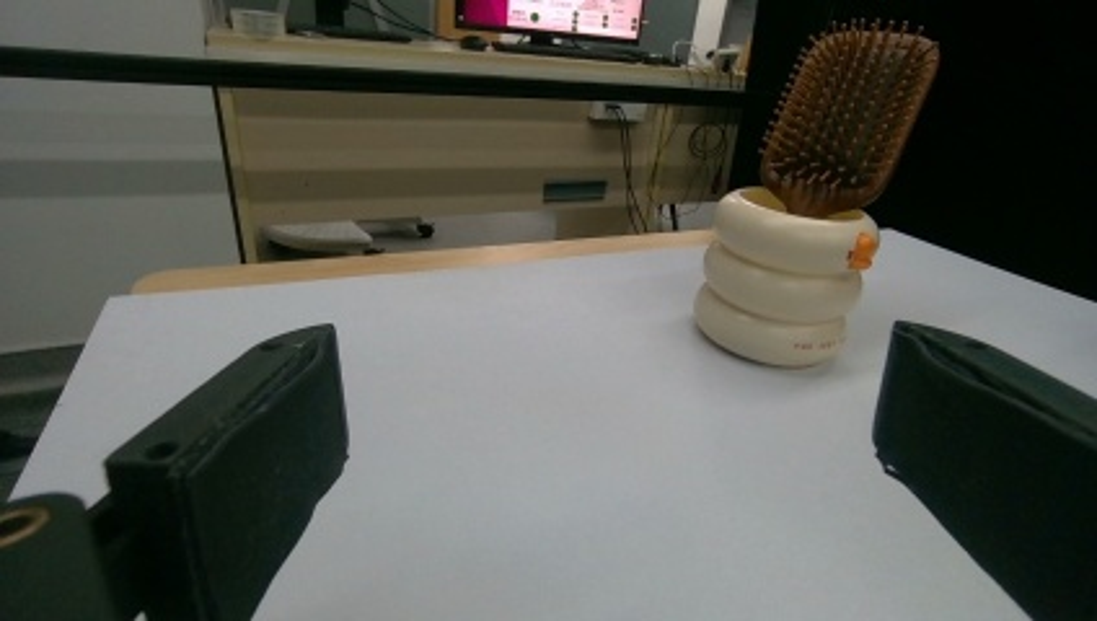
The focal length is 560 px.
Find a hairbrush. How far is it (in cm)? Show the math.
Pixel: (865, 65)
Edge pixels: (784, 90), (905, 142)
Span in pixels = √((905 - 784)² + (142 - 90)²) = 132 px
Physical span ≈ 8.3 cm
Distance = focal length × physical span / span in pixels = 560 × 8.3 / 132 = 35.2 cm
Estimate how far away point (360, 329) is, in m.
0.366
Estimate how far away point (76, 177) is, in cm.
112.1
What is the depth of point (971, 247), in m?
0.960
